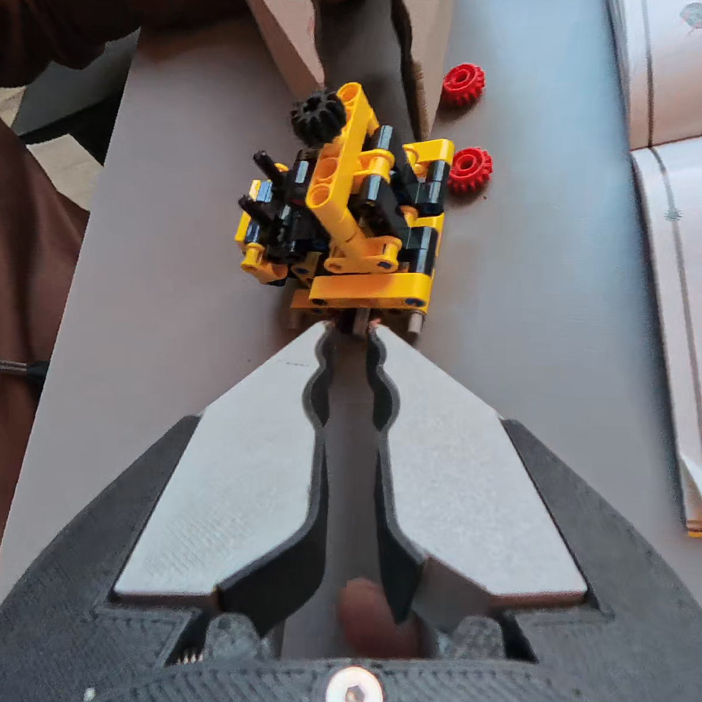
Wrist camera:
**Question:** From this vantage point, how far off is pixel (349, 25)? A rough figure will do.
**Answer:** 10 in

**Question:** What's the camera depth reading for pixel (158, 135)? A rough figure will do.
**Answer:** 11 in

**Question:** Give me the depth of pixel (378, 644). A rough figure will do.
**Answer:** 5 in

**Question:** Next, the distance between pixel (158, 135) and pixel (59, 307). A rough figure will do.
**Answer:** 5 in

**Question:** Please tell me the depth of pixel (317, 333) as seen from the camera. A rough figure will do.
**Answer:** 5 in

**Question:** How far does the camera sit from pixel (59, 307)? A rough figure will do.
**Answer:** 13 in

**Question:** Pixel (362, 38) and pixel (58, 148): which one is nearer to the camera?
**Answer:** Pixel (362, 38)

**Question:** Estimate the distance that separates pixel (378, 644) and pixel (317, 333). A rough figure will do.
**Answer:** 3 in

